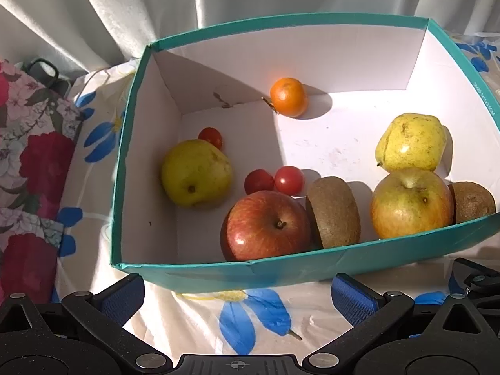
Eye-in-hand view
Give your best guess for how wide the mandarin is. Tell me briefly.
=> Somewhere near 3.9 cm.
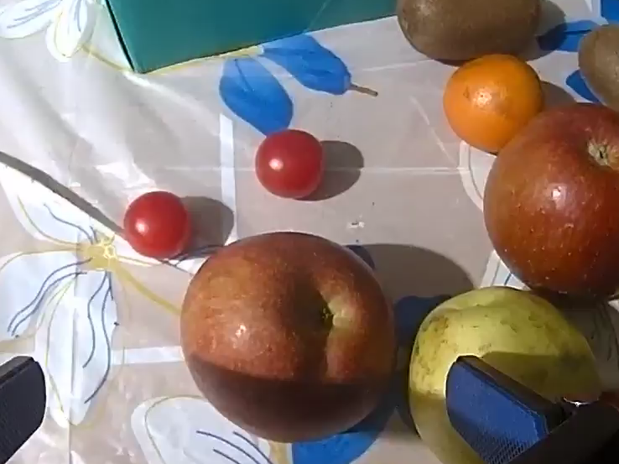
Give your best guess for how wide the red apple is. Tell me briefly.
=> Somewhere near 6.3 cm.
